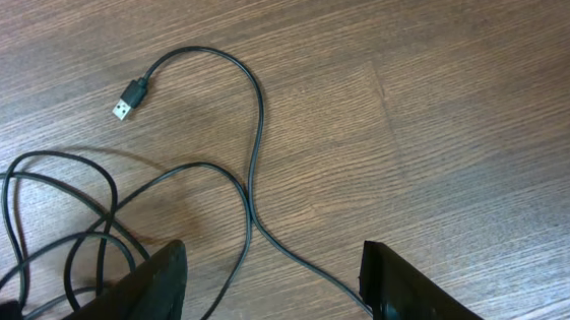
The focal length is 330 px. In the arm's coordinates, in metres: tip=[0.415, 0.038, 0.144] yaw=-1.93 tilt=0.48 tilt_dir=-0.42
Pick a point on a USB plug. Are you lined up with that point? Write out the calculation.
USB plug: pixel (134, 92)
Spot straight below the gripper: (273, 193)
Offset right in the image: about -0.102 m
Offset up in the image: about 0.074 m
Image right, in the arm's axes = (cos(yaw), sin(yaw)) = (cos(-1.93), sin(-1.93)) = (-0.352, -0.936)
Image up, in the arm's axes = (-sin(yaw), cos(yaw)) = (0.936, -0.352)
Move = offset right * image right + offset up * image up = -0.102 * (-0.352, -0.936) + 0.074 * (0.936, -0.352) = (0.105, 0.069) m
Target = tip + move = (0.415, 0.038) + (0.105, 0.069) = (0.520, 0.107) m
Length of the move = sqrt(0.105^2 + 0.069^2) = 0.126 m
Lined up (within 0.02 m)? 0.126 >= 0.02, so no
